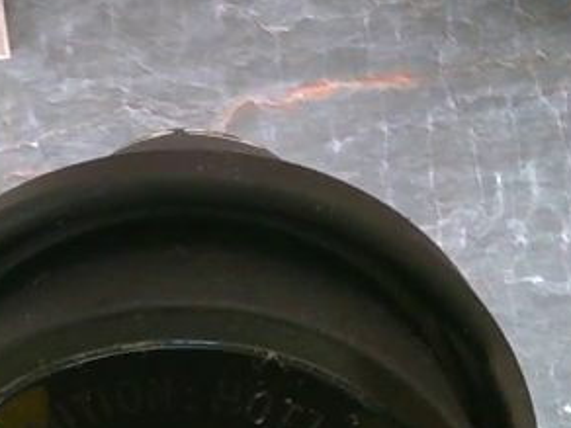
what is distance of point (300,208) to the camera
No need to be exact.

87 millimeters

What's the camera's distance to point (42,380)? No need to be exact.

72 millimeters

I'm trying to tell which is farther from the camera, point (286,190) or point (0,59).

point (0,59)

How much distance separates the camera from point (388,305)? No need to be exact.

91 millimeters

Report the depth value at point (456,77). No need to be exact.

327 millimeters

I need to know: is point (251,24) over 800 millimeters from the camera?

no

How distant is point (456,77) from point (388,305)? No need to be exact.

252 millimeters

